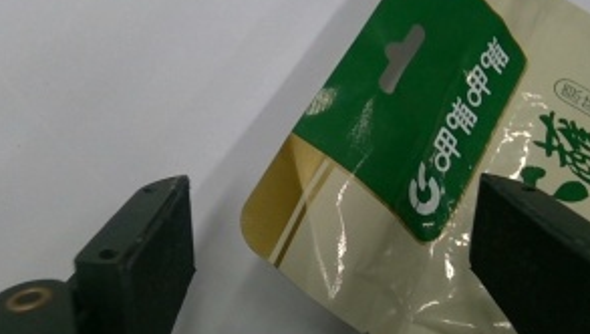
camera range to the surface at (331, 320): 11.0 centimeters
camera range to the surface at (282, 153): 9.8 centimeters
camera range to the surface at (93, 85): 13.4 centimeters
